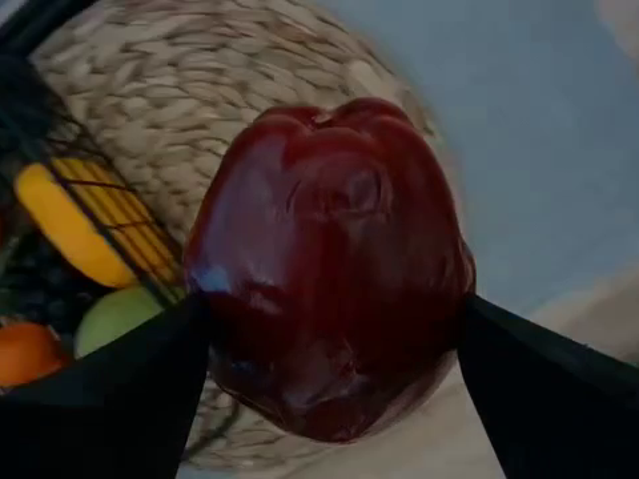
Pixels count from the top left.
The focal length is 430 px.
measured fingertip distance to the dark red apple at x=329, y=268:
3 centimeters
